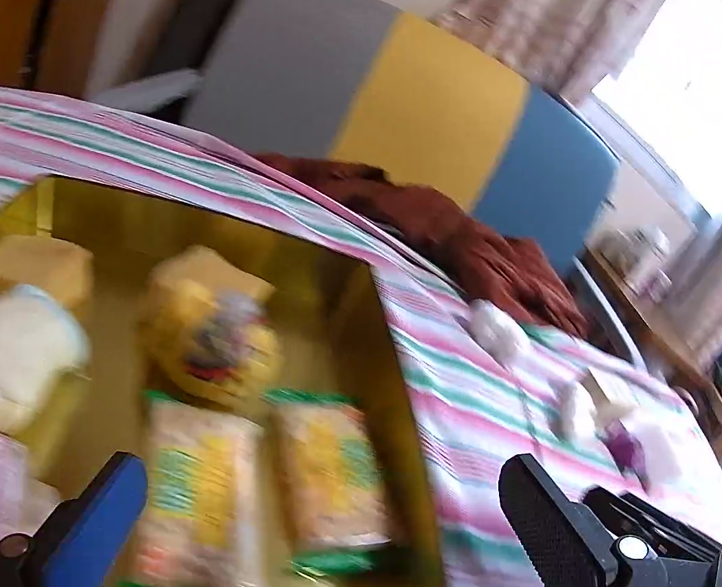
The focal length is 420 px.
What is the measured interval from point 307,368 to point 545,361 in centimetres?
34.0

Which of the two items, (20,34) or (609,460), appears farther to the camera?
(20,34)

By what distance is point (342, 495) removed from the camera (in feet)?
0.616

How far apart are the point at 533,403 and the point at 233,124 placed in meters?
0.893

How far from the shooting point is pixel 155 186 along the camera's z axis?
386 mm

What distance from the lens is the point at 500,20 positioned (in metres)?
0.983

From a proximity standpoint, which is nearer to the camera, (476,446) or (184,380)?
(184,380)

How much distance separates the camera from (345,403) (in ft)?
0.808

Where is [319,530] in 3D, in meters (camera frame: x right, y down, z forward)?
(-0.017, 0.106, 0.168)

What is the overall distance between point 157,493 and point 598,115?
162.0 centimetres

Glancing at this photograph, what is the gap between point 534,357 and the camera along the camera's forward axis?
18.94 inches

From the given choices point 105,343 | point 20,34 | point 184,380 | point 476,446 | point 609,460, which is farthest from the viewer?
point 20,34

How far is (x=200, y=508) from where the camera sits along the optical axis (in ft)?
0.477

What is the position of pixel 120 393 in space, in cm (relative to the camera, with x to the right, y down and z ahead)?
(-13.1, 5.3, 20.1)

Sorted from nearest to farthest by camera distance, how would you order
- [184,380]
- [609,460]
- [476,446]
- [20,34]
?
[184,380], [476,446], [609,460], [20,34]

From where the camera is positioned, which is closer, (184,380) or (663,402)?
(184,380)

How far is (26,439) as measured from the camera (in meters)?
0.148

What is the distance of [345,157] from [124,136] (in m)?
0.608

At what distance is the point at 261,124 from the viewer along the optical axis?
94.4 centimetres

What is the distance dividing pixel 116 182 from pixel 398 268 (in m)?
0.312

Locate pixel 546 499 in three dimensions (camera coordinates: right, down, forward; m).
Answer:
(0.044, 0.046, 0.083)

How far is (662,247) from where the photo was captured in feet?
3.857

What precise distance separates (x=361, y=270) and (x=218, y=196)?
0.194 metres
